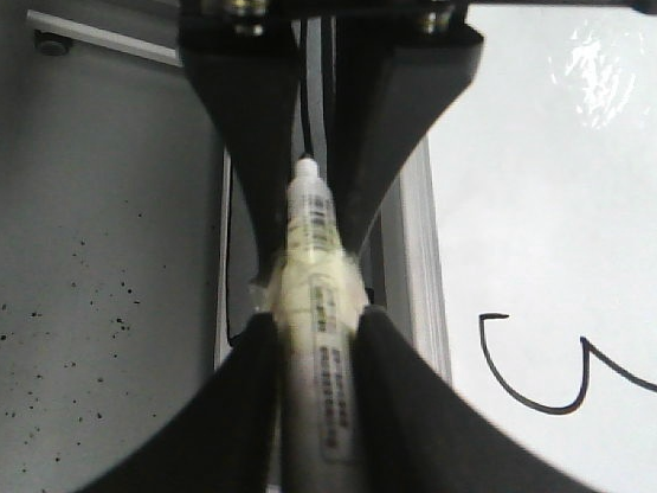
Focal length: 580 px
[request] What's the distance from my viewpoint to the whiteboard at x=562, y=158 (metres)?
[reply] 0.31 m.
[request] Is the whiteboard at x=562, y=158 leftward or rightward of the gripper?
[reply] Right.
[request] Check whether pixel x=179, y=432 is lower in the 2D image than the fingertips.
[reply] Yes.
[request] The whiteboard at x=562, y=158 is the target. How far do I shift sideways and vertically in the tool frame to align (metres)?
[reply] 0.13 m to the right and 0.02 m down.
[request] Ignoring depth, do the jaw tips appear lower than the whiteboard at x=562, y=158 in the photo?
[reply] Yes.
